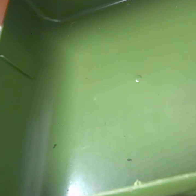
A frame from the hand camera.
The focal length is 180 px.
What depth does the camera see point (x=126, y=130) at (inches)? Number only.
5.4

Need to know the nearer one: point (x=5, y=107) or point (x=78, y=39).
point (x=5, y=107)

Estimate the true distance between point (x=5, y=107) and point (x=126, y=130). Use inches. Number only.
3.5

Now find how far point (x=78, y=39) is from point (x=29, y=110). Use inches. Number only.
3.1

Can you tell me which is farther away, point (x=4, y=107) or point (x=191, y=103)?
point (x=4, y=107)

In this image, is point (x=29, y=110) over 20 inches away from the camera?
No.

